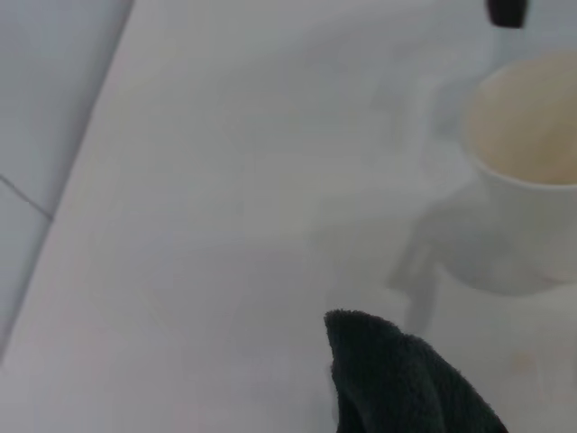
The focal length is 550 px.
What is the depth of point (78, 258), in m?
0.383
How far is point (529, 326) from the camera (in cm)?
24.2
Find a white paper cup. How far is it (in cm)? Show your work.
Pixel: (521, 113)
Opposite edges: (520, 61), (520, 254)
Span in the image = 254 - 61 = 193 px
Actual span ≈ 8.4 cm
Depth = focal length · actual span / span in the image = 550 · 8.4 / 193 = 23.9 cm
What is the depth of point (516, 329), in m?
0.243
